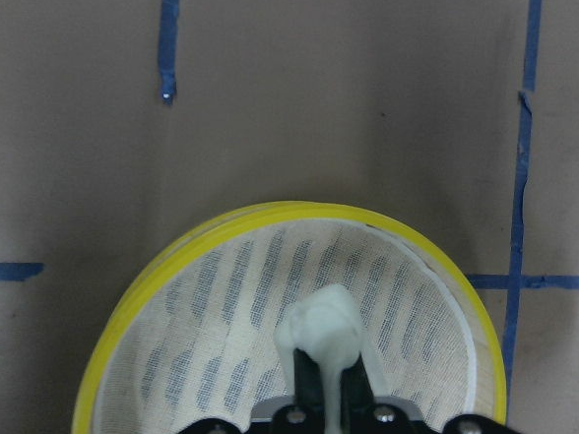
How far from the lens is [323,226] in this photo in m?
0.241

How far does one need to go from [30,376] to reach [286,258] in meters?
0.156

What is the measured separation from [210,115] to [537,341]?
0.273 metres

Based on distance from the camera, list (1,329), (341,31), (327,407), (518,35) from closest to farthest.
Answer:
(327,407), (1,329), (341,31), (518,35)

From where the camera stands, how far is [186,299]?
233mm

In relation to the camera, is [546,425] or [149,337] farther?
[546,425]

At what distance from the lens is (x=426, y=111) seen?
0.297 meters

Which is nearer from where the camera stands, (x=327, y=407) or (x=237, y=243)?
(x=327, y=407)

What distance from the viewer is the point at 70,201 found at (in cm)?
25.2

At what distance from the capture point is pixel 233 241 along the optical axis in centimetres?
23.7

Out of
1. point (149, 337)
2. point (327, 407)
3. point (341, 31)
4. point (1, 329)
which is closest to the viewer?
point (327, 407)

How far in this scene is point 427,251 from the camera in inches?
9.11

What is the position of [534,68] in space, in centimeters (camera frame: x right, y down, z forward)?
(16.8, -10.2, 31.3)

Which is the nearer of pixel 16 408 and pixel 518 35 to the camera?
pixel 16 408

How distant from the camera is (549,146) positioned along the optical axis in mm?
319

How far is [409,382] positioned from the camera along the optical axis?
25.9cm

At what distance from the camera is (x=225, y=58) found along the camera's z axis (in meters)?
0.267

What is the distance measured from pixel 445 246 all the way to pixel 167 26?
0.220 metres

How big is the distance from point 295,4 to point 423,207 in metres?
0.150

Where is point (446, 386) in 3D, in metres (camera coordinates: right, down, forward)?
(0.087, 0.094, 0.253)

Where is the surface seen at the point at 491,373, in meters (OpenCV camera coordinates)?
(0.100, 0.077, 0.225)

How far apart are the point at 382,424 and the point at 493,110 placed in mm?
259

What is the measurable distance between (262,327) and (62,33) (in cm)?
19.2
